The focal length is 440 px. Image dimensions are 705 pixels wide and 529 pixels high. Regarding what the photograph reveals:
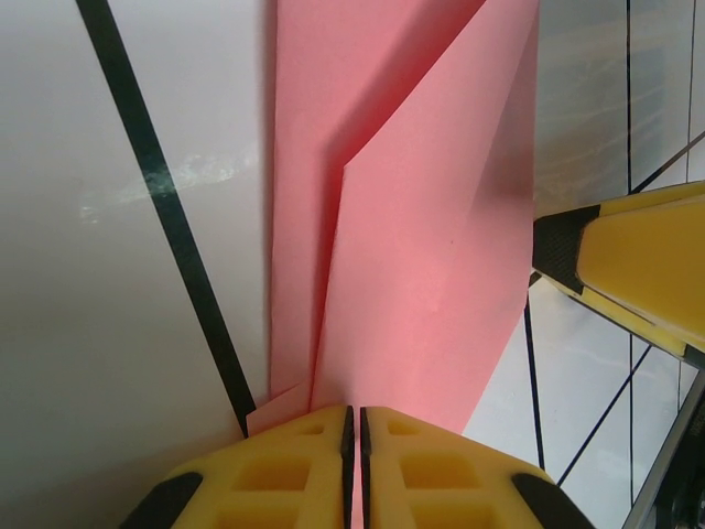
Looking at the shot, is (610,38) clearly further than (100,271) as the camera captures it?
Yes

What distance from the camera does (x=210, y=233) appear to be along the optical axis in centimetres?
7.2

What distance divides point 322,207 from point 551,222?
0.09 metres

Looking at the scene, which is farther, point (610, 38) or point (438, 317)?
point (610, 38)

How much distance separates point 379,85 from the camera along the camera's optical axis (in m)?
0.09

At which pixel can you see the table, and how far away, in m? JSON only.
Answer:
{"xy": [88, 331], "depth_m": 0.061}

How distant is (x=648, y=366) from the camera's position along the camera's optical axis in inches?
10.03

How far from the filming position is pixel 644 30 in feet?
0.62

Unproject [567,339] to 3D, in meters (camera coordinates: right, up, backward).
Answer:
(0.087, -0.029, -0.173)

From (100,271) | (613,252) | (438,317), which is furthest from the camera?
(438,317)

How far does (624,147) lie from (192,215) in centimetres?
19.3

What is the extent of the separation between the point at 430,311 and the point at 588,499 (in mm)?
174

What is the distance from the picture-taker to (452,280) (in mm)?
116

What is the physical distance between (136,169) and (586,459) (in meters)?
0.23

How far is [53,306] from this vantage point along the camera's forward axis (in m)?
0.06

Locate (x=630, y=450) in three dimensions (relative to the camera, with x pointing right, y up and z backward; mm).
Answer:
(163, -107, -251)

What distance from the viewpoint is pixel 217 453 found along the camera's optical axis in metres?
0.07

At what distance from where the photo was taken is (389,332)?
0.333ft
